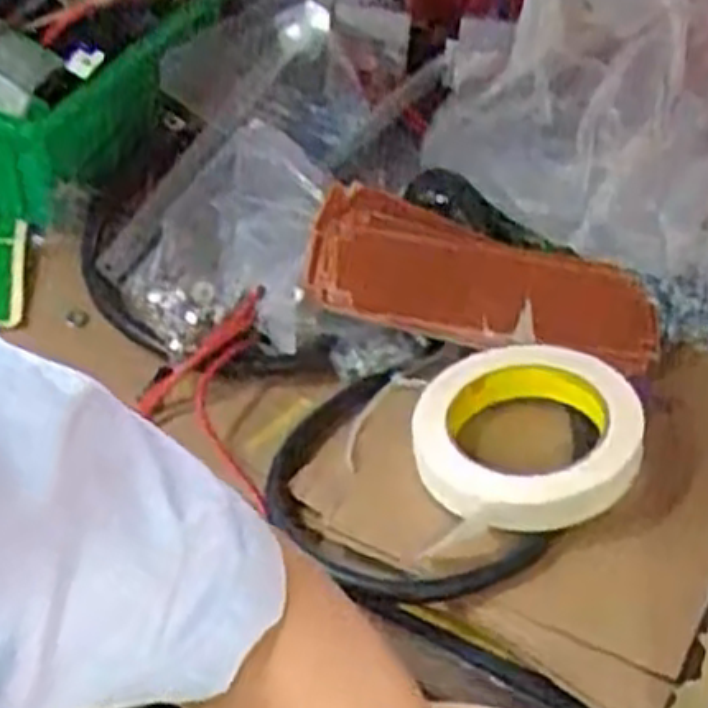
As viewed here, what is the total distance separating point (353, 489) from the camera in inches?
22.03

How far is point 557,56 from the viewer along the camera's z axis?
2.270 ft

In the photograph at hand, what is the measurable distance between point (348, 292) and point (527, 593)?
17.9cm

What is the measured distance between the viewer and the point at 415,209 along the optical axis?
63.5 cm

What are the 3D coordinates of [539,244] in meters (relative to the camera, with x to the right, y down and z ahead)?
(0.110, -0.065, 0.665)

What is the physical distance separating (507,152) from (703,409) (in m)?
0.194

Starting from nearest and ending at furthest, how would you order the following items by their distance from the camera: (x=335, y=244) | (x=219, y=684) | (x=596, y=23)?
(x=219, y=684), (x=335, y=244), (x=596, y=23)

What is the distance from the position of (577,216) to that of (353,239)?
0.139 metres

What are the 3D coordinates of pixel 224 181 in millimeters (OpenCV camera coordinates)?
(-71, -96, 658)

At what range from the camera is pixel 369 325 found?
1.963ft

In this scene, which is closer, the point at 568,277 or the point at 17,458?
the point at 17,458

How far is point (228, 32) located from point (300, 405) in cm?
32.1

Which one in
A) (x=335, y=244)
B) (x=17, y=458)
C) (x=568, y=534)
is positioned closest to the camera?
(x=17, y=458)

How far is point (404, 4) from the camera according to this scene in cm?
82.6

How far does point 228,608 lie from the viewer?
1.125 feet

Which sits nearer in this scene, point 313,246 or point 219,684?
point 219,684

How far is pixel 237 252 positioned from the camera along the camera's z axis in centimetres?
62.7

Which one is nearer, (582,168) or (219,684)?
(219,684)

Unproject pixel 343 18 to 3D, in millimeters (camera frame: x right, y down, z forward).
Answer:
(-6, -239, 836)

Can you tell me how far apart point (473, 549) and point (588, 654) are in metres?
0.074

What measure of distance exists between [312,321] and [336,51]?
351 mm

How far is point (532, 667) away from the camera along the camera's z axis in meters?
0.493

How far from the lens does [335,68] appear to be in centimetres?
88.2
